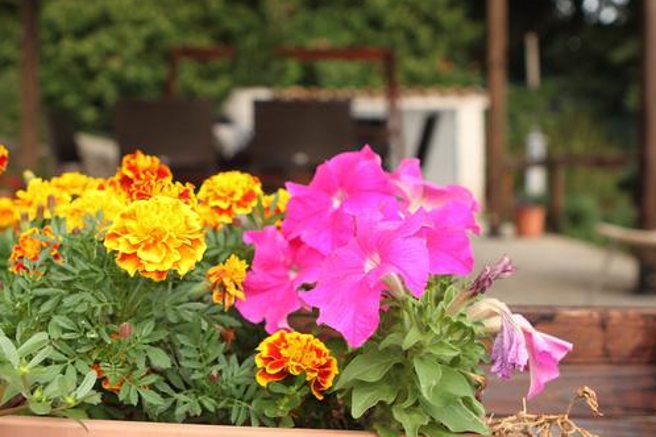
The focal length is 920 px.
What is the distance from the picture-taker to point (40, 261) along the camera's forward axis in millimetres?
826

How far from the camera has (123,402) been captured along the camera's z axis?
30.3 inches

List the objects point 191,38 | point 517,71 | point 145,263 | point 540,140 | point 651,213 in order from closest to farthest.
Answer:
point 145,263 → point 651,213 → point 540,140 → point 191,38 → point 517,71

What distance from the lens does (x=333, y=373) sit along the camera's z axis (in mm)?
717

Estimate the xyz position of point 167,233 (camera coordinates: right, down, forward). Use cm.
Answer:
(-12, 1, 69)

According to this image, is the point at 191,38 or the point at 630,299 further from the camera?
the point at 191,38

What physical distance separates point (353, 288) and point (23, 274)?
0.32m

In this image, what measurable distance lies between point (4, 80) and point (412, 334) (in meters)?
8.82

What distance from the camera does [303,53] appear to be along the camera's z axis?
567cm

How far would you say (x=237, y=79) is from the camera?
22.9 ft

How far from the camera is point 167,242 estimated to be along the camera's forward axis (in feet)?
2.27

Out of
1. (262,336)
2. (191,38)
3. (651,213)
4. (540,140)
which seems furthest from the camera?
(191,38)

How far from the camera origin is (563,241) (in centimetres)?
681

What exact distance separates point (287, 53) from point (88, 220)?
515 cm

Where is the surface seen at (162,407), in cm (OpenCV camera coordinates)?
(-14, 16, 76)

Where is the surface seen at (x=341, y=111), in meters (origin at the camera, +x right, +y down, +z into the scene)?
(0.07, -0.59, 5.08)

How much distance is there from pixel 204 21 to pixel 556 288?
23.0 feet

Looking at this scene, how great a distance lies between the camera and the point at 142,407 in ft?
2.80

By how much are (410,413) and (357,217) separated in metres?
0.16

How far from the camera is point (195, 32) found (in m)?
10.3

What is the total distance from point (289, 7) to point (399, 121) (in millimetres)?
4459

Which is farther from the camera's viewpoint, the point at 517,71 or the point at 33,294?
the point at 517,71

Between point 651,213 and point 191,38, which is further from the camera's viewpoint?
point 191,38
